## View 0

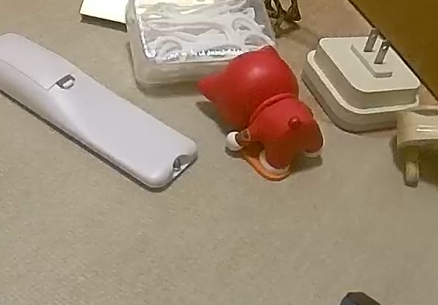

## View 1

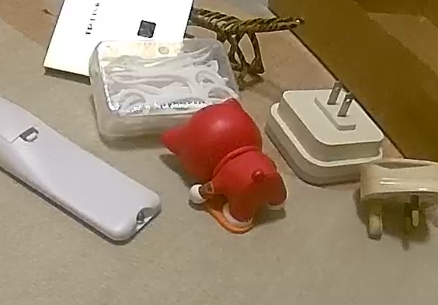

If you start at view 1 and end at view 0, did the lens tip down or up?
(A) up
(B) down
(B) down
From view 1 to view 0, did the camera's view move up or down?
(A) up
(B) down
(B) down
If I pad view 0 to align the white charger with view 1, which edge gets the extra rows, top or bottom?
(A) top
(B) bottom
(A) top
